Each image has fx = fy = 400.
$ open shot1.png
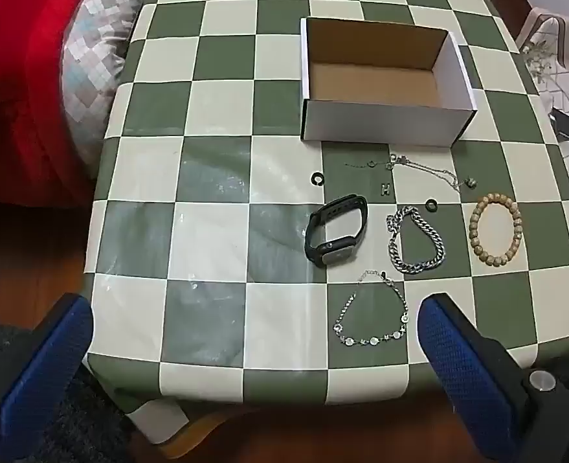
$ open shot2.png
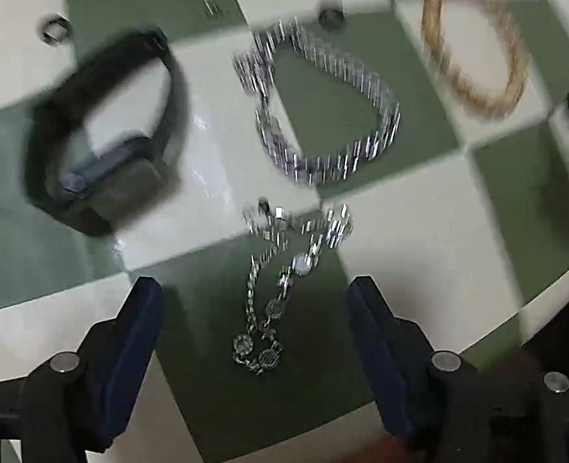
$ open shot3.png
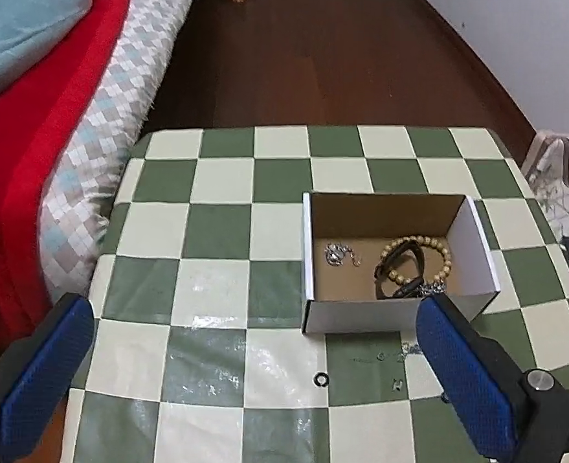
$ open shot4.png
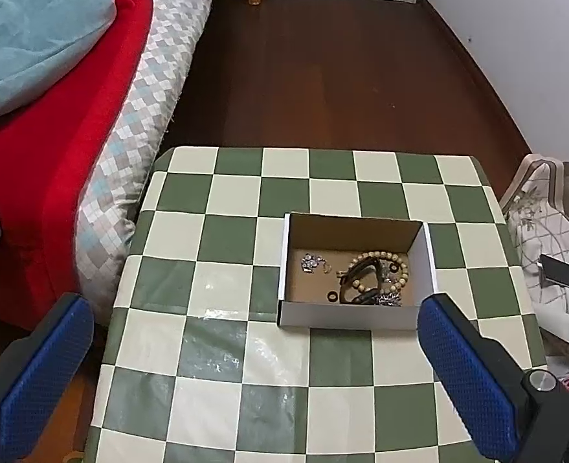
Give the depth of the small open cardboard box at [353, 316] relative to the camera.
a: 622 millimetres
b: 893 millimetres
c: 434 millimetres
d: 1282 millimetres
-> c
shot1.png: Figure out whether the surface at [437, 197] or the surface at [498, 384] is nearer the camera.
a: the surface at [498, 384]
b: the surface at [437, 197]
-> a
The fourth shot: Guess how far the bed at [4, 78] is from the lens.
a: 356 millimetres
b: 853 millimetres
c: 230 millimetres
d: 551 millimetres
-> d
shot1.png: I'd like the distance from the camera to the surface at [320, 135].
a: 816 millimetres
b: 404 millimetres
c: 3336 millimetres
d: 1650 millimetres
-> b
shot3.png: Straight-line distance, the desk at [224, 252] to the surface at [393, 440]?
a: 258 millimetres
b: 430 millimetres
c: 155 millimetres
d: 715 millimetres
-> a
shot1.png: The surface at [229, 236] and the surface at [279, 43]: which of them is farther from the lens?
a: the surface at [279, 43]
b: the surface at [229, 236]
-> a
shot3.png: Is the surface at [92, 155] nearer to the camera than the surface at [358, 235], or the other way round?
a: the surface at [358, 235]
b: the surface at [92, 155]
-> a
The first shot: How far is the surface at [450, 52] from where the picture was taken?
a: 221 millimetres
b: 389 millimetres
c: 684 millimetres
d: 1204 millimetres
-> b
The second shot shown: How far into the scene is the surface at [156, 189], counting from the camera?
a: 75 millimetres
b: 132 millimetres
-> b
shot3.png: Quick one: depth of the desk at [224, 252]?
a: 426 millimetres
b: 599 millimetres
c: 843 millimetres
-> a
